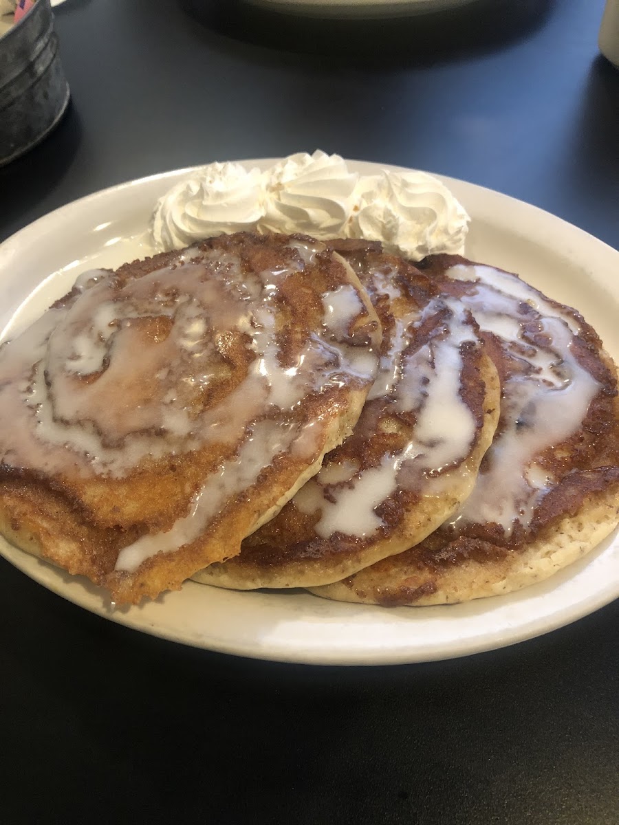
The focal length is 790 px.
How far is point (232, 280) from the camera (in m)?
0.353
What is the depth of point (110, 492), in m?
0.303
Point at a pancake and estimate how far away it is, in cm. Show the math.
Location: (386, 441)
Endpoints: (307, 585), (461, 305)
Span in pixels = sqrt((461 - 307)^2 + (585 - 305)^2) = 320 px
Real span ≈ 12.5 cm
Distance = focal length * real span / span in pixels = 790 * 12.5 / 320 = 30.9 cm
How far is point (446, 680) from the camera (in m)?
0.307
